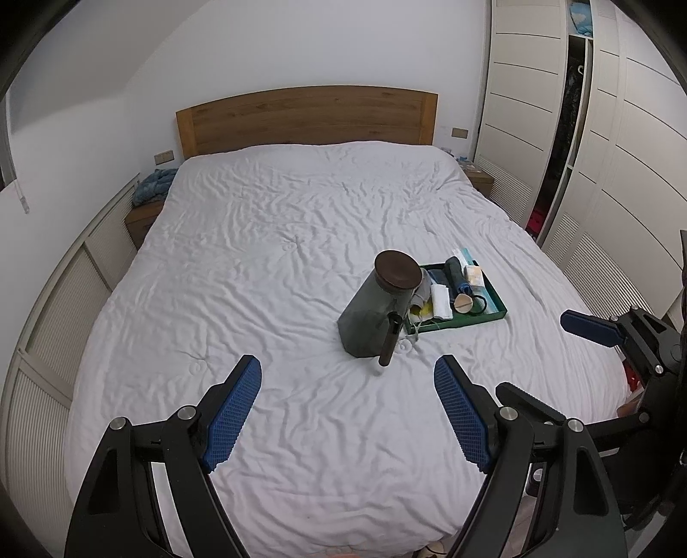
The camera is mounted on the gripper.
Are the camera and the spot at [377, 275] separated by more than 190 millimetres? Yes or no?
Yes.

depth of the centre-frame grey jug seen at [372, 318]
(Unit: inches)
Approx. 19.0 inches.

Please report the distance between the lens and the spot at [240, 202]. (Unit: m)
Approx. 1.025 metres.

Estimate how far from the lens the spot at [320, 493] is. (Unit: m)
Approx. 0.341 metres.

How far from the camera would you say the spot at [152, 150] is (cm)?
Approx. 132.5 centimetres.

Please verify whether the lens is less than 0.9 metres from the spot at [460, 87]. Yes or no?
No.

